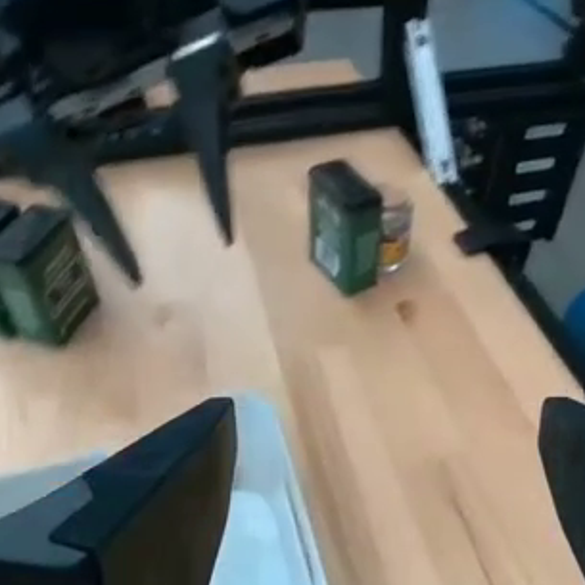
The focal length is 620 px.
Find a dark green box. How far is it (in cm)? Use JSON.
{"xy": [35, 259], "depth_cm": 37.8}
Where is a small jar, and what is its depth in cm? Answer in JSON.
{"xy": [396, 206], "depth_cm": 44.8}
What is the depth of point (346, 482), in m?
0.354
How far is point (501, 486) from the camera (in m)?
0.353
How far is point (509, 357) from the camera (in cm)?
42.2
